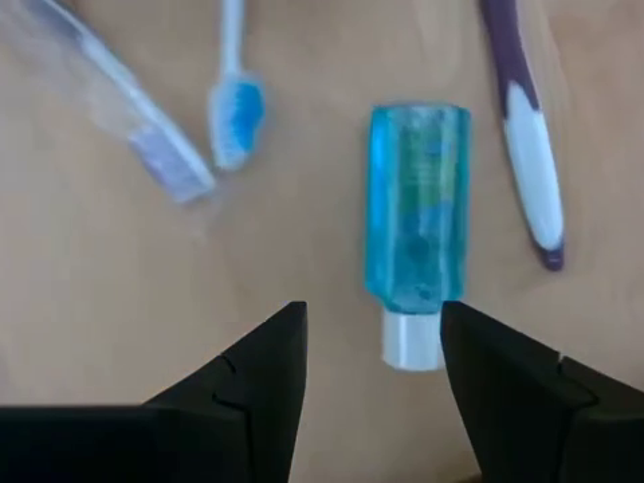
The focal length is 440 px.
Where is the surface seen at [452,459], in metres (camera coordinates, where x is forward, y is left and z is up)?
(0.171, -0.052, -0.087)

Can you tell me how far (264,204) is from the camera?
0.527 ft

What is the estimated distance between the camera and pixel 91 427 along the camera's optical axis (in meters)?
0.035

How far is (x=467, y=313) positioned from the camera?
94 mm

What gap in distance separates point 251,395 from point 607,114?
0.559 ft

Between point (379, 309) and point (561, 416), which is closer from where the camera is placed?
point (561, 416)

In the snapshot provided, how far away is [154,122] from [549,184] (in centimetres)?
14.1

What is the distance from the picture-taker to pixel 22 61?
6.04 inches

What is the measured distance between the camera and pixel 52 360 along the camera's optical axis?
0.537ft

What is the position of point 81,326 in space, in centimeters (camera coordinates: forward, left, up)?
(16.3, 9.0, -3.2)

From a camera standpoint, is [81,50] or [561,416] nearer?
[561,416]

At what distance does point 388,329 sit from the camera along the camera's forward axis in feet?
0.489

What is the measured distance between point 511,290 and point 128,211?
5.82 inches

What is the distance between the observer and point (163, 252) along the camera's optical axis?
161 mm

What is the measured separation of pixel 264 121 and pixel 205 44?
0.034 metres

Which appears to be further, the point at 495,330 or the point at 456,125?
the point at 456,125

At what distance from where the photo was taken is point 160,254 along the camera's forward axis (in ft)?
0.529
